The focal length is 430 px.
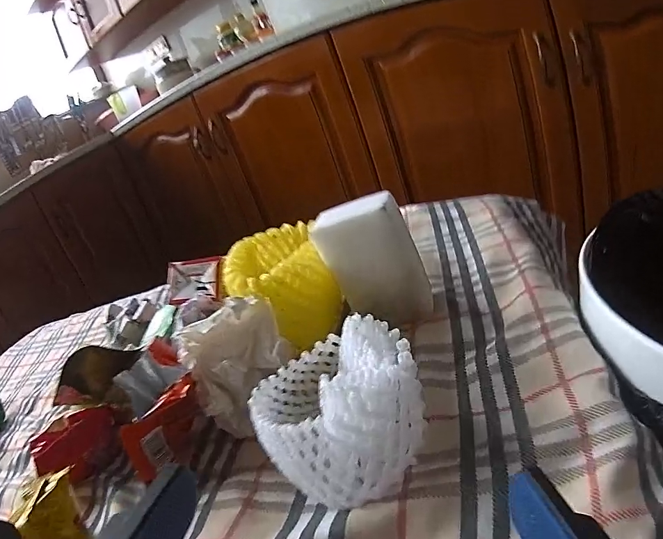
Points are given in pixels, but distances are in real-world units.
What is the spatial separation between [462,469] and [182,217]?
4.516ft

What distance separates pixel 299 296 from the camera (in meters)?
0.254

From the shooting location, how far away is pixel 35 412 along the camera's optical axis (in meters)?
0.363

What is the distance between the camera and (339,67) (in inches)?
34.66

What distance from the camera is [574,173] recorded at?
2.484 ft

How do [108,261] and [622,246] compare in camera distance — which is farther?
[108,261]

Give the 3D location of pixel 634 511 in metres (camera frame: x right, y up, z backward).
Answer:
(0.111, -0.082, -0.108)

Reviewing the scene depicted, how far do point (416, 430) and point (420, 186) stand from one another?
2.783ft

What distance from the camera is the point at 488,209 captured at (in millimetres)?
372

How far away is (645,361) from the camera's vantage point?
152 mm

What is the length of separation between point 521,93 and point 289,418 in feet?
2.600

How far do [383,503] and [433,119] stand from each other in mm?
835

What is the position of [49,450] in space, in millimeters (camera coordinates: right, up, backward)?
(-187, -107, -218)

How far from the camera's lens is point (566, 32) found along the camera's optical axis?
61.8 cm

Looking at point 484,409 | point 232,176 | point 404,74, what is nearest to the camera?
point 484,409

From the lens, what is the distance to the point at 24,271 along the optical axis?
110.2cm

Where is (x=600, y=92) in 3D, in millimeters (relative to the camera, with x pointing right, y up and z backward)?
(489, 359, -647)

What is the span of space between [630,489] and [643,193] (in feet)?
0.733

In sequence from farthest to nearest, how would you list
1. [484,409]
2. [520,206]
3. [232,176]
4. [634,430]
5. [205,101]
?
1. [232,176]
2. [205,101]
3. [520,206]
4. [484,409]
5. [634,430]

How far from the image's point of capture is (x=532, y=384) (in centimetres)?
18.7

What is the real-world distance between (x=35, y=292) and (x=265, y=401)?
1.312 meters

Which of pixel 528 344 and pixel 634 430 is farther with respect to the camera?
pixel 528 344

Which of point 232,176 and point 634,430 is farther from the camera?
point 232,176
